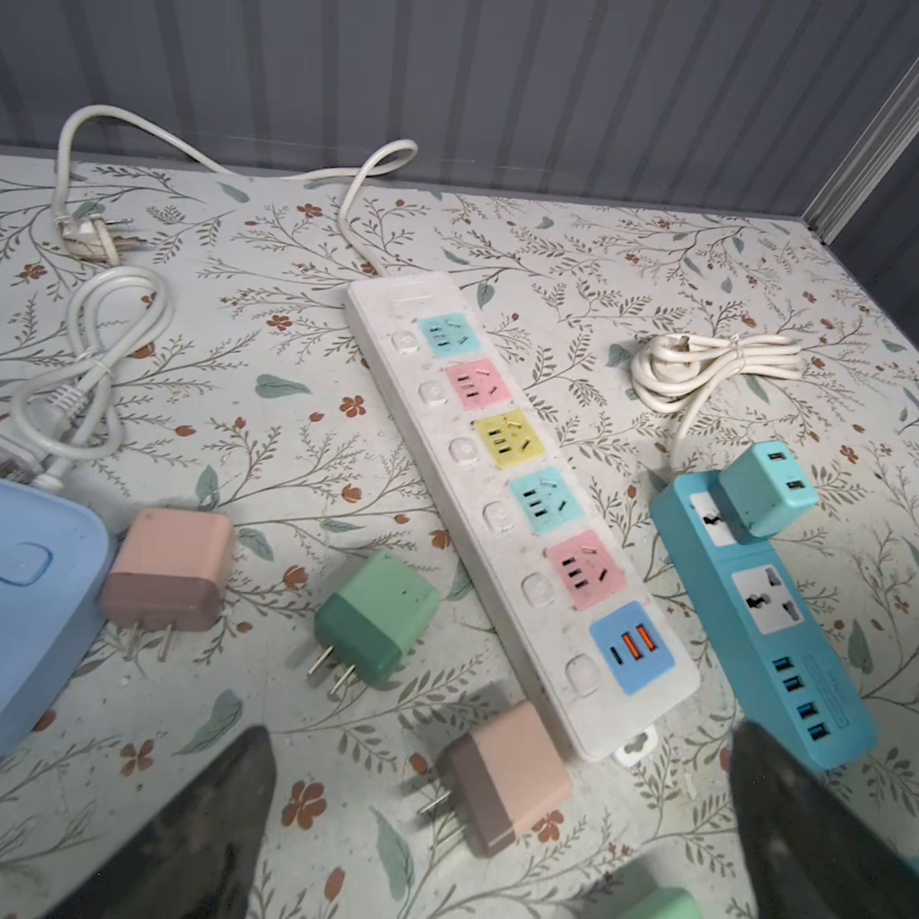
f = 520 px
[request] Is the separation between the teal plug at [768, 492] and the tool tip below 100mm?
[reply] No.
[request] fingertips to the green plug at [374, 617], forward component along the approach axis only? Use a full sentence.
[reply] Depth-wise, along the approach, the green plug at [374, 617] lies in front of the fingers by 118mm.
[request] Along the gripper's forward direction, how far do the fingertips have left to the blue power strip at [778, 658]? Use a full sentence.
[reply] For the fingertips to be even with the blue power strip at [778, 658], the arm must advance 136mm.
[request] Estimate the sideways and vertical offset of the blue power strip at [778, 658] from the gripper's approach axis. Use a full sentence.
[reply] To center the blue power strip at [778, 658] on the tool axis, the gripper moves 149mm to the right and 122mm down.
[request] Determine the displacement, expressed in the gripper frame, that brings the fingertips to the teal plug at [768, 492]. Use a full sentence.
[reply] The TCP reaches the teal plug at [768, 492] after a tool-frame translation of 149mm to the right, 54mm down and 181mm forward.
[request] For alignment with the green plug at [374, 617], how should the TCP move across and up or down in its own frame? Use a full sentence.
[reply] In the tool frame, pointing the fingers straight at the green plug at [374, 617] calls for a shift of 55mm to the left and 77mm down.
